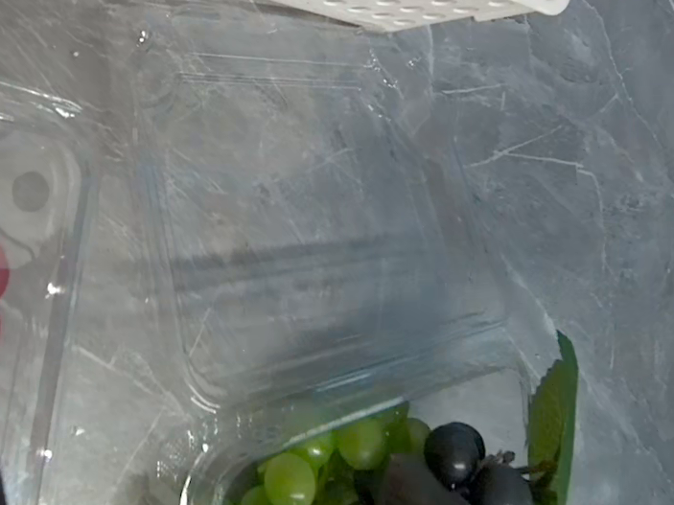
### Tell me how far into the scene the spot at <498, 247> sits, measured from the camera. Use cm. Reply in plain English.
Measured from the camera, the spot at <498, 247> is 38.9cm away.

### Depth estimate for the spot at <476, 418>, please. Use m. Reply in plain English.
From the lens, the spot at <476, 418> is about 0.379m away.

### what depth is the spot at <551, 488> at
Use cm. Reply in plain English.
From where the picture was taken, the spot at <551, 488> is about 30.3cm away.

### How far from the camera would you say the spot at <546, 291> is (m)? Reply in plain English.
From the viewpoint of this photo, the spot at <546, 291> is 0.425m away.

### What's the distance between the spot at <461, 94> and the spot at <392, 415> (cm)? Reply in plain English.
Between the spot at <461, 94> and the spot at <392, 415>, the distance is 17.0cm.

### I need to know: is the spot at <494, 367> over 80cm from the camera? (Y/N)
N

